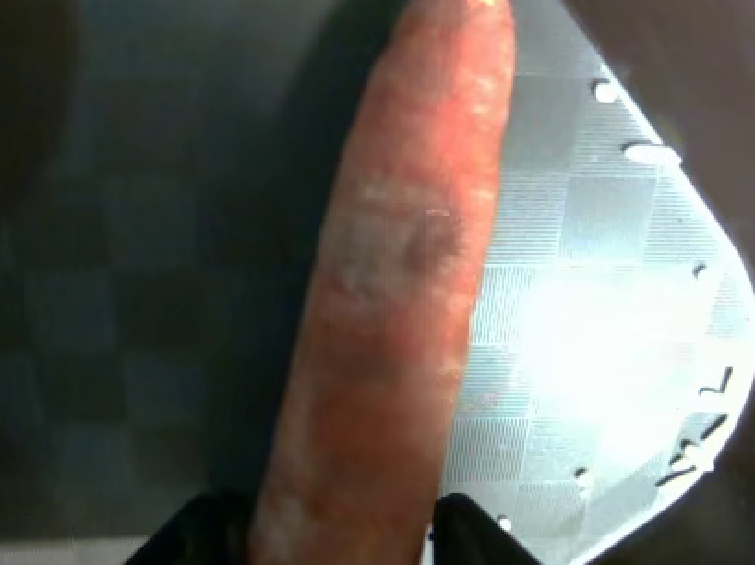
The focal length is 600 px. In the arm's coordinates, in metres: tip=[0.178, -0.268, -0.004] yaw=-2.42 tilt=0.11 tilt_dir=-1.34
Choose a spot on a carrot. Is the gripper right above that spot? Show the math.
Carrot: at (349, 488)
Where the gripper would land: (317, 525)
Offset right in the picture ≈ 0.004 m
Offset up in the picture ≈ 0.019 m
Picture right, in the arm's axes = (cos(yaw), sin(yaw)) = (cos(-2.42), sin(-2.42)) = (-0.751, -0.661)
Picture up, in the arm's axes = (-sin(yaw), cos(yaw)) = (0.661, -0.751)
Move = offset right × picture right + offset up × picture up = 0.004 × (-0.751, -0.661) + 0.019 × (0.661, -0.751) = (0.010, -0.017) m
Target = tip + move = (0.178, -0.268) + (0.010, -0.017) = (0.188, -0.285) m
Length of the move = √(0.010² + (-0.017)²) = 0.01972 m
Lined up (within 0.02 m)? 0.01972 < 0.02, so yes
